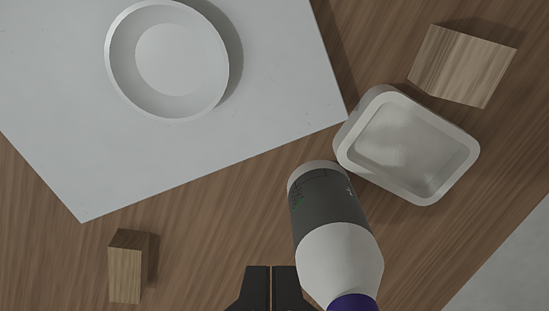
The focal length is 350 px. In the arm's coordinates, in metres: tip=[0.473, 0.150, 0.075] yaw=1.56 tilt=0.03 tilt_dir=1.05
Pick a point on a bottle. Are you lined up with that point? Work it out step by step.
Bottle: at (333, 239)
Spot straight below the gripper: (266, 146)
Error right in the image ≈ 0.039 m
Error up in the image ≈ -0.027 m
Image right, in the arm's axes = (cos(yaw), sin(yaw)) = (cos(1.56), sin(1.56)) = (0.011, 1.000)
Image up, in the arm's axes = (-sin(yaw), cos(yaw)) = (-1.000, 0.011)
Move = error right * image right + error up * image up = 0.039 * (0.011, 1.000) + (-0.027) * (-1.000, 0.011) = (0.027, 0.039) m
New position = tip + move = (0.473, 0.150) + (0.027, 0.039) = (0.500, 0.189) m
Distance to move = sqrt(0.027^2 + 0.039^2) = 0.047 m
Lined up (within 0.02 m)? 0.047 >= 0.02, so no
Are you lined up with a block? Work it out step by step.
Block: at (459, 66)
Spot straight below the gripper: (266, 146)
Error right in the image ≈ 0.125 m
Error up in the image ≈ 0.064 m
Image right, in the arm's axes = (cos(yaw), sin(yaw)) = (cos(1.56), sin(1.56)) = (0.011, 1.000)
Image up, in the arm's axes = (-sin(yaw), cos(yaw)) = (-1.000, 0.011)
Move = error right * image right + error up * image up = 0.125 * (0.011, 1.000) + 0.064 * (-1.000, 0.011) = (-0.063, 0.126) m
New position = tip + move = (0.473, 0.150) + (-0.063, 0.126) = (0.410, 0.276) m
Distance to move = sqrt((-0.063)^2 + 0.126^2) = 0.141 m
Lined up (within 0.02 m)? 0.141 >= 0.02, so no
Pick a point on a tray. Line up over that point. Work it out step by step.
Tray: at (404, 146)
Spot straight below the gripper: (266, 146)
Error right in the image ≈ 0.117 m
Error up in the image ≈ -0.012 m
Image right, in the arm's axes = (cos(yaw), sin(yaw)) = (cos(1.56), sin(1.56)) = (0.011, 1.000)
Image up, in the arm's axes = (-sin(yaw), cos(yaw)) = (-1.000, 0.011)
Move = error right * image right + error up * image up = 0.117 * (0.011, 1.000) + (-0.012) * (-1.000, 0.011) = (0.013, 0.117) m
New position = tip + move = (0.473, 0.150) + (0.013, 0.117) = (0.486, 0.267) m
Distance to move = sqrt(0.013^2 + 0.117^2) = 0.118 m
Lined up before moving (within 0.02 m)? 0.118 >= 0.02, so no
